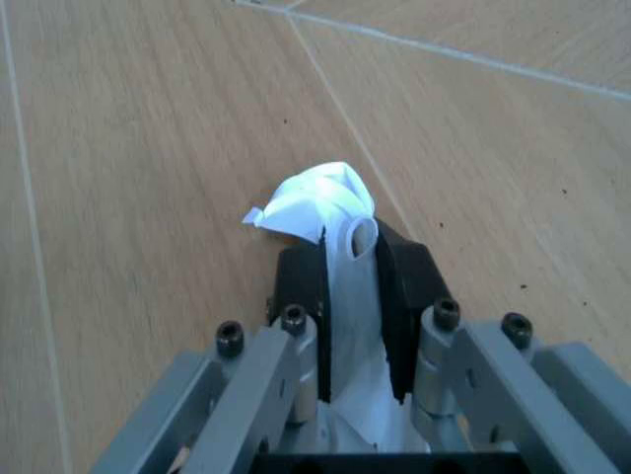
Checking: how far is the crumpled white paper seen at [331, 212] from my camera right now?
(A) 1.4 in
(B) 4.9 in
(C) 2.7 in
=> B
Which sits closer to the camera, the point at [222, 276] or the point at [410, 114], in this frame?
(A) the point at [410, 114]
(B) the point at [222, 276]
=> B
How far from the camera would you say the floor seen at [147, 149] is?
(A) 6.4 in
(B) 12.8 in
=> A
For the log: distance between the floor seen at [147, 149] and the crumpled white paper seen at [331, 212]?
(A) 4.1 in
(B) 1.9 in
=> A
